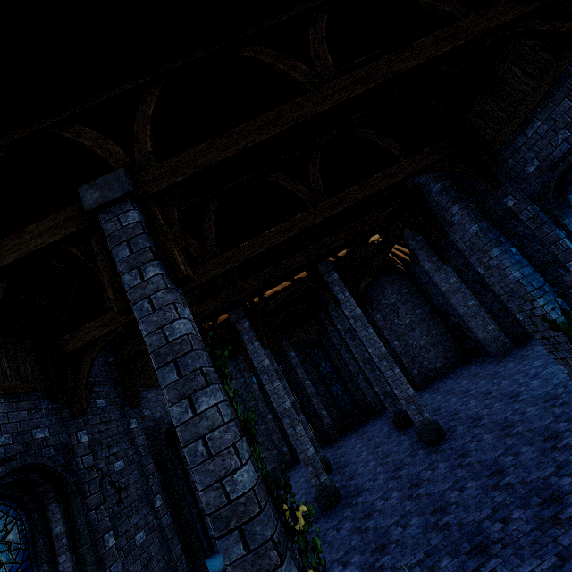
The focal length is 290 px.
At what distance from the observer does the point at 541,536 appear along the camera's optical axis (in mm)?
4344

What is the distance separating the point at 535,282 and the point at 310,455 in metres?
8.17

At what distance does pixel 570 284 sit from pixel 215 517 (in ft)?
27.8

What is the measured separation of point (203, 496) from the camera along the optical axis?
2.56 meters

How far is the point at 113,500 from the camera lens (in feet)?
19.4

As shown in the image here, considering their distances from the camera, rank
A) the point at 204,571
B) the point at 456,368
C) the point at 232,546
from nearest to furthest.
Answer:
the point at 232,546, the point at 204,571, the point at 456,368

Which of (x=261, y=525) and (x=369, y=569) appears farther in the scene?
(x=369, y=569)

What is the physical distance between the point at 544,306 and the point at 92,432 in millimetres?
10872

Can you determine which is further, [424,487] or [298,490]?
[298,490]

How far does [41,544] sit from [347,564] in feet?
18.8

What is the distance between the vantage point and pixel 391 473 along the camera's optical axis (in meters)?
8.93

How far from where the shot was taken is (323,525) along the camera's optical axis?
8164mm

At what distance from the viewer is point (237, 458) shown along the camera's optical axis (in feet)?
8.66

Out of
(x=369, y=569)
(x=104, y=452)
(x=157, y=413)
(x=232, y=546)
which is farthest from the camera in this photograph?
(x=157, y=413)

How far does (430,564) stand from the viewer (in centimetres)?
496

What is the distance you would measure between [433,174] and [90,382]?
10.7 meters

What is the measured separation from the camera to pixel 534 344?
13305 mm

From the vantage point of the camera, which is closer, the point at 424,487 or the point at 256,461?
the point at 256,461

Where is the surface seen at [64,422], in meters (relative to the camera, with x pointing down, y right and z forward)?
(2.73, -4.44, 5.73)

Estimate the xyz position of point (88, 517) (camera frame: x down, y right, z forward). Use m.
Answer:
(4.21, -3.59, 5.19)

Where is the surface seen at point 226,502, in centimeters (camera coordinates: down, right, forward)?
(191, -52, 252)

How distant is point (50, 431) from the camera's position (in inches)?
212

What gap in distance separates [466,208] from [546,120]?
2631mm
